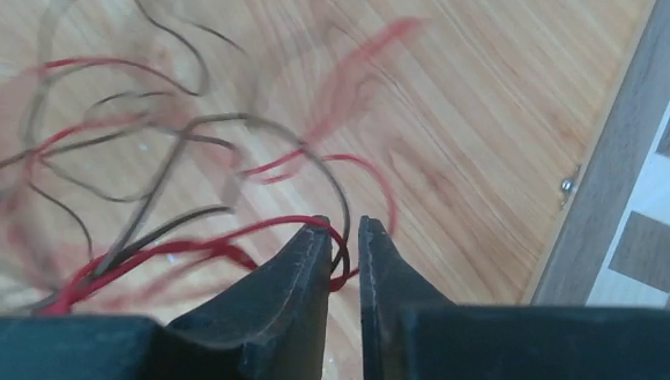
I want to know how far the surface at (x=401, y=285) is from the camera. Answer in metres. 0.091
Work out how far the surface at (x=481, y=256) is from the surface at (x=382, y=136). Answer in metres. 0.087
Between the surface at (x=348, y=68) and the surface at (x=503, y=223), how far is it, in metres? 0.126
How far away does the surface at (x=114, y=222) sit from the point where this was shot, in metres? 0.318
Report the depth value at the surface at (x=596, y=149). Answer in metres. 0.240
